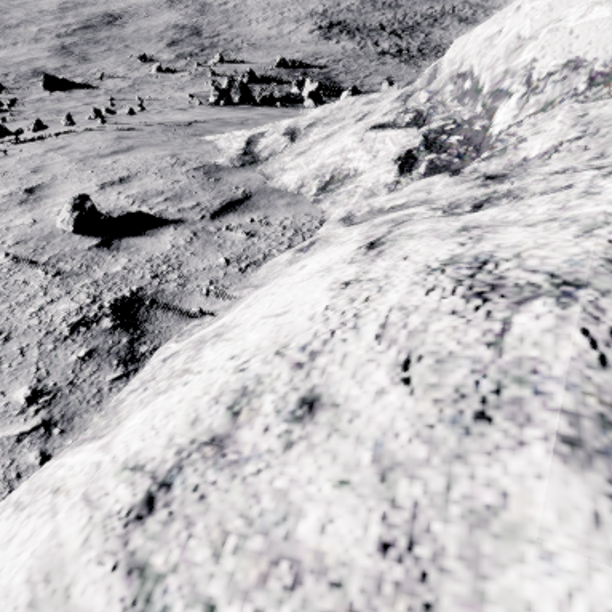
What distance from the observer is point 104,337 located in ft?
8.53

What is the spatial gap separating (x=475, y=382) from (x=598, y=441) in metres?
0.30

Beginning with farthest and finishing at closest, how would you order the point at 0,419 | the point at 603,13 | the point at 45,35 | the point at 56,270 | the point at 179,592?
the point at 45,35 → the point at 603,13 → the point at 56,270 → the point at 0,419 → the point at 179,592

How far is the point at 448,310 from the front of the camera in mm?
1613

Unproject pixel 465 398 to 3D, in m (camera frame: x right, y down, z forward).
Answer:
(0.40, 0.24, 1.34)

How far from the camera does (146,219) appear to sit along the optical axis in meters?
4.58

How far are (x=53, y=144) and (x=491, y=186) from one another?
9.11 metres

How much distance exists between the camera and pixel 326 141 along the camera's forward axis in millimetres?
6179

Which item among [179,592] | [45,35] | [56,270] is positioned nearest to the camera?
[179,592]

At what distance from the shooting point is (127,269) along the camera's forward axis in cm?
349

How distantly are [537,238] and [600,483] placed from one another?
101 cm

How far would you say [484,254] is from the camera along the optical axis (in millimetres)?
1885

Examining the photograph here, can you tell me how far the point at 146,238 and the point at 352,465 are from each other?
3293 millimetres

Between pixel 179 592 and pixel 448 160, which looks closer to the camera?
pixel 179 592

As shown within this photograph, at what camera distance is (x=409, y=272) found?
1888mm

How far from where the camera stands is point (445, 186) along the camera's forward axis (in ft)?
12.7

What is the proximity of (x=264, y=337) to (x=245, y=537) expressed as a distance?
0.77 metres

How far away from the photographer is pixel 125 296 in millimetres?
3079

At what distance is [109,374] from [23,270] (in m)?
1.75

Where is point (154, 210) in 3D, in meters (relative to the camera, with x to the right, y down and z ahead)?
(-1.45, -0.88, 4.86)

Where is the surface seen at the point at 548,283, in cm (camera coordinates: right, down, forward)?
(71, -5, 164)

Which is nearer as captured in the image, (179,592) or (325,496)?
(179,592)

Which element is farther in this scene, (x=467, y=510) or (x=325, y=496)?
(x=325, y=496)
